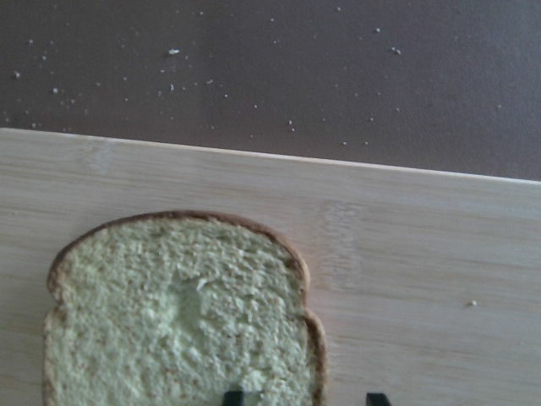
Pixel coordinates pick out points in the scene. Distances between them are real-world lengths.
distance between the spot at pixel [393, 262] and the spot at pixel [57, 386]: 0.144 metres
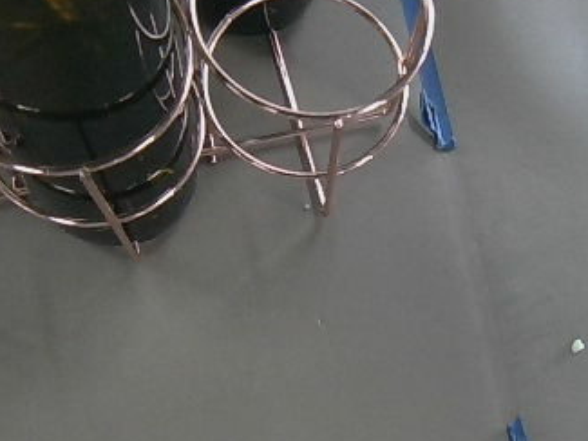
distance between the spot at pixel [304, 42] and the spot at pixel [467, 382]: 0.187 metres
